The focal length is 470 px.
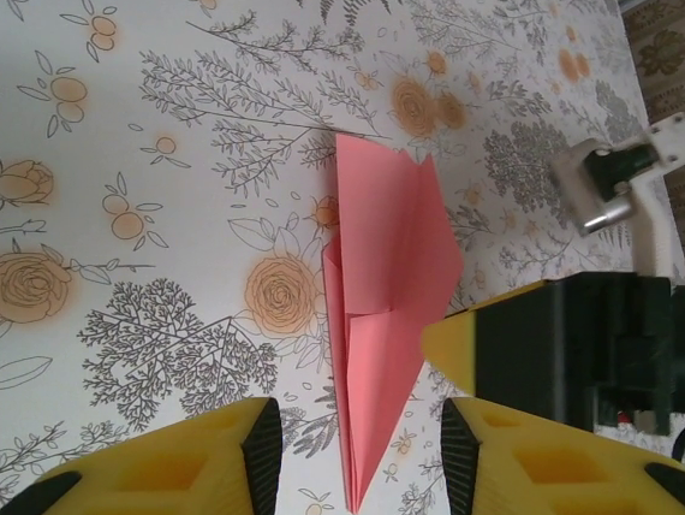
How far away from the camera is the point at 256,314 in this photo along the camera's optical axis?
226 millimetres

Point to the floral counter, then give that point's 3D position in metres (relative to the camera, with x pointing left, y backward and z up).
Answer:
[144,138], at (0.089, -0.210, 0.053)

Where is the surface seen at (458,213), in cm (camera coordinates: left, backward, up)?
(-8.3, -33.4, 3.2)

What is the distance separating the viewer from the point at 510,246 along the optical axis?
1.195 feet

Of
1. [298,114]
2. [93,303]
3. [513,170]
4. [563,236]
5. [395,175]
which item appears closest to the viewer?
[93,303]

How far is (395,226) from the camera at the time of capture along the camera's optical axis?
28.0 cm

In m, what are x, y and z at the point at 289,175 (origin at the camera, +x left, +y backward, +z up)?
(0.029, -0.253, 0.044)

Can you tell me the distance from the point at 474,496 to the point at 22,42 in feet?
0.740

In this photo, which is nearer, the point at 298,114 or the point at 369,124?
the point at 298,114

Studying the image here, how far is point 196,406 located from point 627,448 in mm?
173

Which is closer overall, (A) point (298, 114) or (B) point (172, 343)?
(B) point (172, 343)

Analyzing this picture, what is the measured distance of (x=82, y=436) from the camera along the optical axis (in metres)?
0.175

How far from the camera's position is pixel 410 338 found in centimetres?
24.9

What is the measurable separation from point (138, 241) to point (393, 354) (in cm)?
13.9

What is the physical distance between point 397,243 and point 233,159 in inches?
4.14

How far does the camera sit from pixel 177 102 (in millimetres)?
222

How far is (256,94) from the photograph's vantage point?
250 mm

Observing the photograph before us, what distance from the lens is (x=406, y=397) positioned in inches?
9.46
